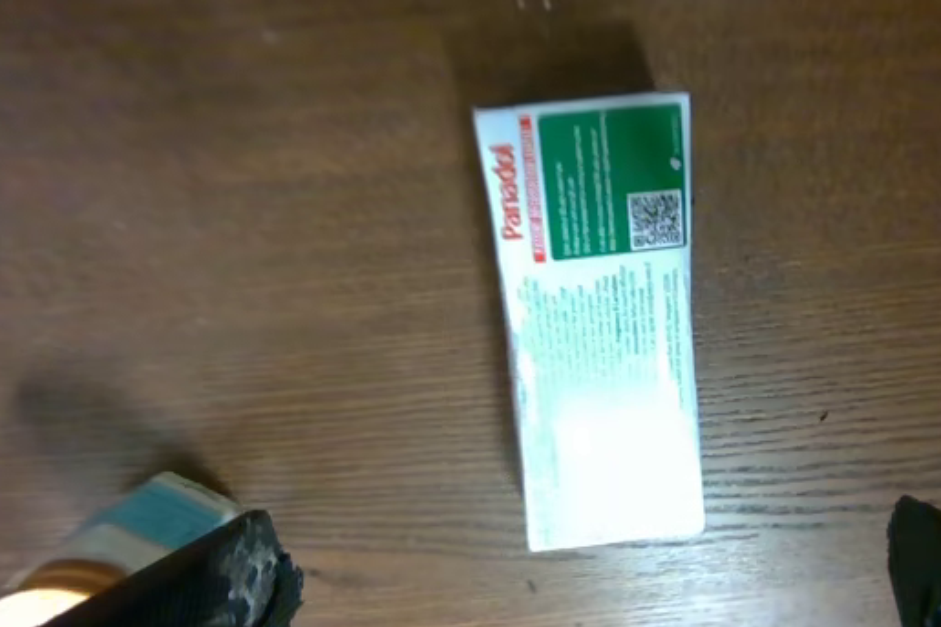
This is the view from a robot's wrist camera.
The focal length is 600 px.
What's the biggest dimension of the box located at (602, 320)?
approx. 4.7in
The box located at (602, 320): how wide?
approx. 1.9in
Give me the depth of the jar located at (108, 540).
approx. 6.0in
